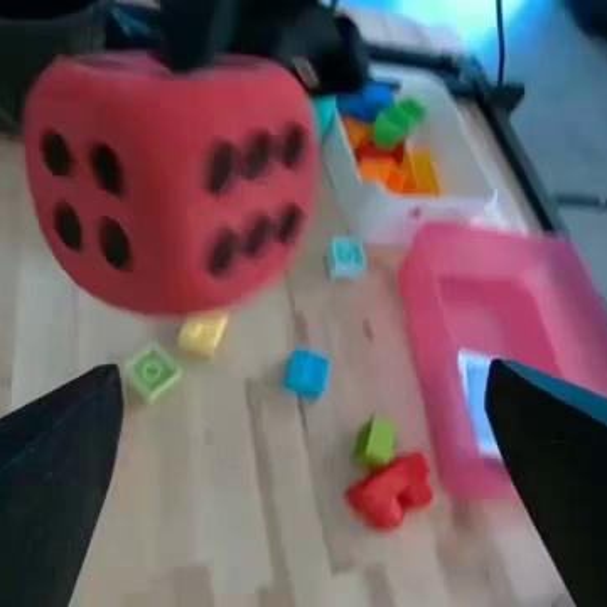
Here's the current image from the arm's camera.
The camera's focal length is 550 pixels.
If something is placed just right of the blue block seen at x=307, y=368 in the picture, is it on the side of the blue block seen at x=307, y=368 that faces the yellow block seen at x=194, y=346?
1) yes
2) no

2)

Along the image's horizontal, which way should someone push the blue block seen at x=307, y=368 to move it toward the yellow block seen at x=194, y=346, left or right?
1) left
2) right

1)

If I rotate the picture 270 degrees clockwise, is the gripper above or below the green die seen at x=154, y=371?
1) below
2) above

2)

